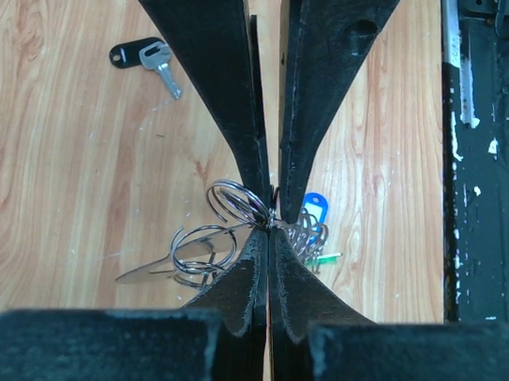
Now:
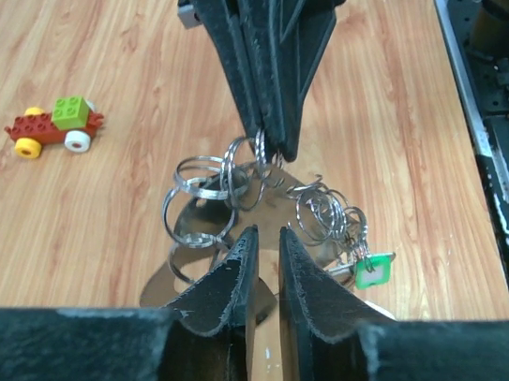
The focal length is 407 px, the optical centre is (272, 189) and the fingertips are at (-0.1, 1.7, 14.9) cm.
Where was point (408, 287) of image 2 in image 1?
[343, 205]
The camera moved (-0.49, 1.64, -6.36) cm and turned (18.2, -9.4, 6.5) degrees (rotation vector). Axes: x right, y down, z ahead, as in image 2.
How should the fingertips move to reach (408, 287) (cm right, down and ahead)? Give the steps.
In image 1: (343, 205)
Lens distortion: small
Without the rotation = (343, 205) rotated by (-18.2, 9.4, -6.5) degrees = (431, 331)
Shift in y = 331 - 287 = 44 px
Pixels from centre = 331 - 189 = 142 px
Depth = (focal length × move down - pixels from centre × move ahead) / shift = (407 × 1.64 - 142 × (-6.36)) / 44 = (667.48 - (-903.12)) / 44 = 1570.6 / 44 = 35.7 cm
Right of the camera = (x - centre x) × depth / focal length = (408 - 272) × 35.7 / 407 = 11.9 cm
Down from the camera = (y - centre y) × depth / focal length = (287 - 189) × 35.7 / 407 = 8.6 cm
Offset = (right, down, depth) - fingertips = (11.9, 8.6, 35.7) - (-0.1, 1.7, 14.9) = (12.0, 6.9, 20.8) cm
If I closed now, would that point be between the fingertips? no
